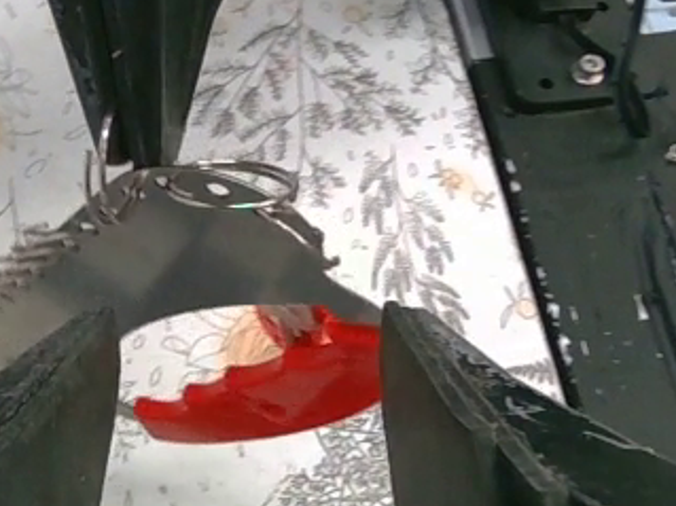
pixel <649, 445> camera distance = 14.3in
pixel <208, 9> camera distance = 6.3in
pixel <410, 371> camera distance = 4.9in
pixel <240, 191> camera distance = 6.4in
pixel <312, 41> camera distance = 16.6in
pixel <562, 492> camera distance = 2.9in
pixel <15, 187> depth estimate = 14.6in
